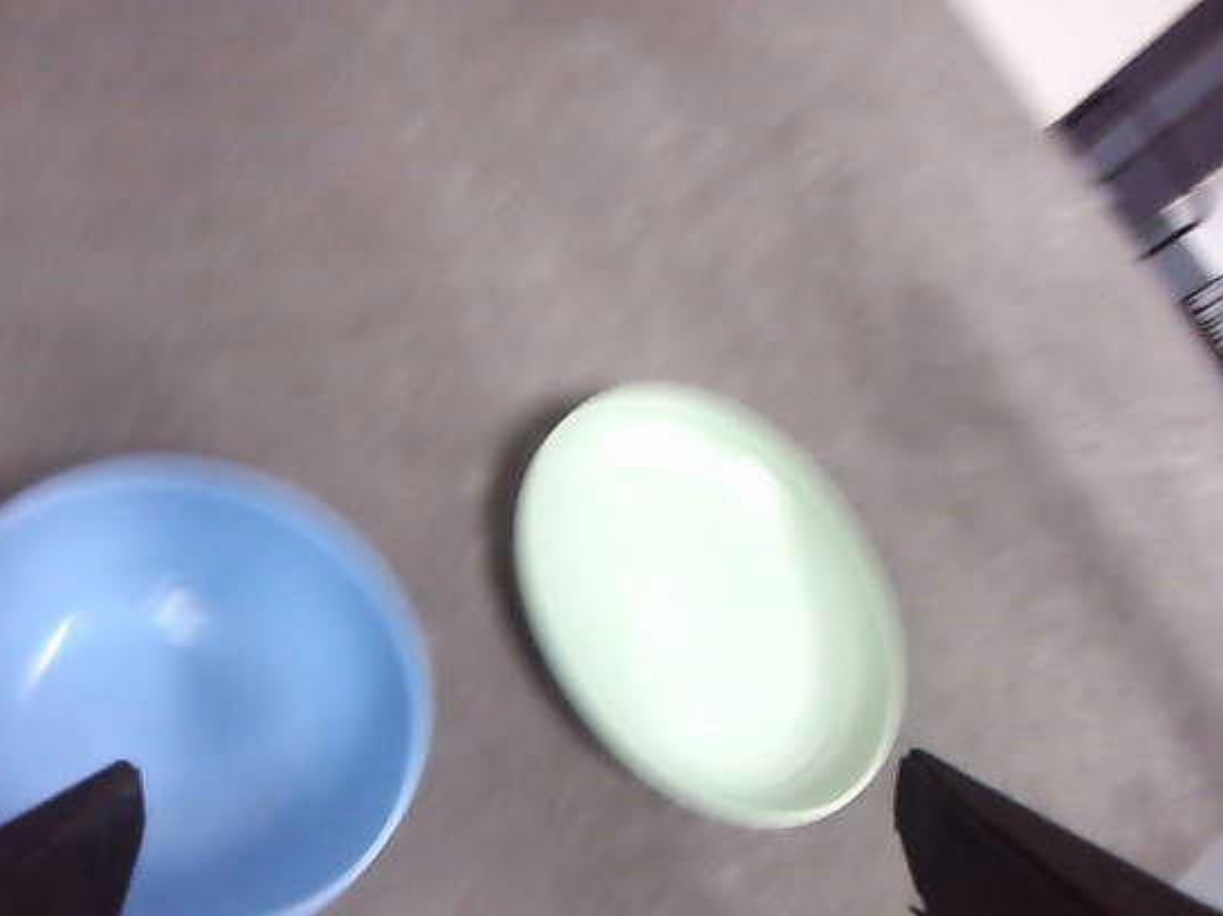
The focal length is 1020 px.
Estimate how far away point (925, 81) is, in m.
0.84
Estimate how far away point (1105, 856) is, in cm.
9.4
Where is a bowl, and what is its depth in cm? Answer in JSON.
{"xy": [160, 699], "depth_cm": 33.0}
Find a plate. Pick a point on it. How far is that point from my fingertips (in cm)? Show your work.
Where the fingertips would meet: at (532, 785), depth ≈ 12.3 cm
Plate: at (710, 593), depth ≈ 45.8 cm
Forward = object depth − fingertip depth = 45.8 − 12.3 = 33.5 cm
Right of the fingertips ≈ 8.3 cm
Down from the fingertips ≈ -0.5 cm
Distance = √(forward² + right² + down²) = √(33.5² + 8.3² + (-0.5)²) = 34.5 cm
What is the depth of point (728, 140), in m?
0.65
